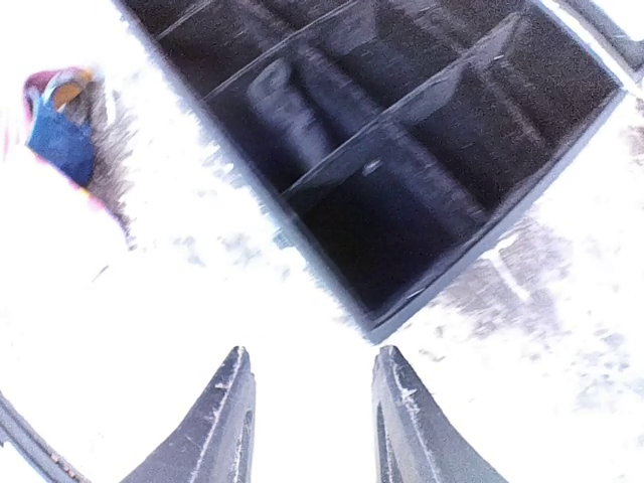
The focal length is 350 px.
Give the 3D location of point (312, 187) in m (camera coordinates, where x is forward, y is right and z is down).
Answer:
(0.199, 0.000, -0.032)

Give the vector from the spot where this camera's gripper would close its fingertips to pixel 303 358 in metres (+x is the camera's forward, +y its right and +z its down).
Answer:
(0.141, -0.007, 0.048)

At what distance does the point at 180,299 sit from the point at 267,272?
0.069 meters

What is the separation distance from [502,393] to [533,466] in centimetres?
7.4

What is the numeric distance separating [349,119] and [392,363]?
0.575ft

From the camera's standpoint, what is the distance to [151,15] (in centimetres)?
25.9

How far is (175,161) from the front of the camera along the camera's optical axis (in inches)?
10.12

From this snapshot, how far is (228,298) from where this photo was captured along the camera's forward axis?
9.21 inches

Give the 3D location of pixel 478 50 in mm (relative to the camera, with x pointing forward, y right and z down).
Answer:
(184, 109, -126)

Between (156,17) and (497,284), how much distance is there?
37.8 cm

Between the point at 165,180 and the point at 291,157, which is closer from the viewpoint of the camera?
the point at 291,157

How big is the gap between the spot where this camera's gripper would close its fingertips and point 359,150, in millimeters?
149

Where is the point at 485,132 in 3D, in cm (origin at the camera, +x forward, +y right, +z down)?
(21.4, 12.3, -7.8)

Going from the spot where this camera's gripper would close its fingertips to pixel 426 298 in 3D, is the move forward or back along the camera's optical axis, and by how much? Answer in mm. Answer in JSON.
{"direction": "forward", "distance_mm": 65}

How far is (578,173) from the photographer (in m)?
0.215

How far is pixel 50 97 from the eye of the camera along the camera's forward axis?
19.8cm

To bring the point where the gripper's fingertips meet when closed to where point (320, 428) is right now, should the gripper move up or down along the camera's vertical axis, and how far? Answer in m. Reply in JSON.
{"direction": "down", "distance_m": 0.097}

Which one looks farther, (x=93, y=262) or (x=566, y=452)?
(x=93, y=262)

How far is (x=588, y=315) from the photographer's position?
0.649 ft

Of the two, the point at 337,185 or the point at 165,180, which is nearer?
the point at 337,185

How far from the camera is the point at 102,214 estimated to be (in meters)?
0.244

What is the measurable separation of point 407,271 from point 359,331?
83mm

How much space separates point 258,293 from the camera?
23.2 centimetres

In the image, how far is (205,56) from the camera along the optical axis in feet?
0.867

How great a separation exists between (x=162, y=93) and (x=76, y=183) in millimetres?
111
